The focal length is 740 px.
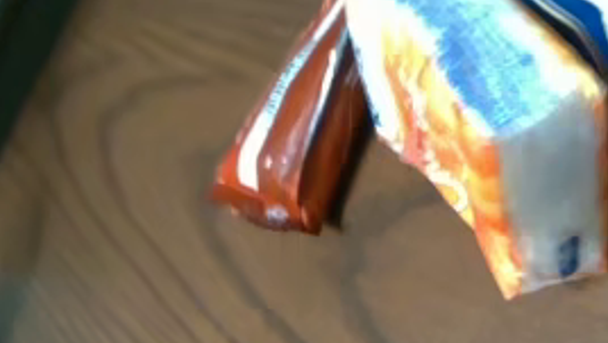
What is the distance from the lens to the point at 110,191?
0.352 meters

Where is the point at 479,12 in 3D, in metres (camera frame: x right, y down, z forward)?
(0.034, -0.031, 0.141)

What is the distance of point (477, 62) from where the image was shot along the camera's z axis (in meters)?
0.133

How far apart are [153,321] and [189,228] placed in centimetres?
3.8

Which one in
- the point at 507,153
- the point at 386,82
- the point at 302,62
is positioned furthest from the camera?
the point at 302,62

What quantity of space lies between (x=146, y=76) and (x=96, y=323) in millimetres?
120

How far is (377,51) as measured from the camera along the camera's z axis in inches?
6.56

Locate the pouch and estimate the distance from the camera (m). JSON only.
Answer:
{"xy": [488, 139], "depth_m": 0.124}

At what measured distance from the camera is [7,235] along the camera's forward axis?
442 millimetres

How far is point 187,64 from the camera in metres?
0.333

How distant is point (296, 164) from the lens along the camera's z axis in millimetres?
220

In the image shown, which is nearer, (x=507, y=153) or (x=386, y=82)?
(x=507, y=153)

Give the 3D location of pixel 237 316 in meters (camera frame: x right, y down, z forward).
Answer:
(-0.022, 0.048, 0.249)

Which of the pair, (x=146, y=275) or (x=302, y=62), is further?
(x=146, y=275)

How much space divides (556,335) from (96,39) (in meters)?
0.345

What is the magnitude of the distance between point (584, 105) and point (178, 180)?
0.209 metres

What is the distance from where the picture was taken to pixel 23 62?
48.8 cm

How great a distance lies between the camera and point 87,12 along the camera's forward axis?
458 millimetres
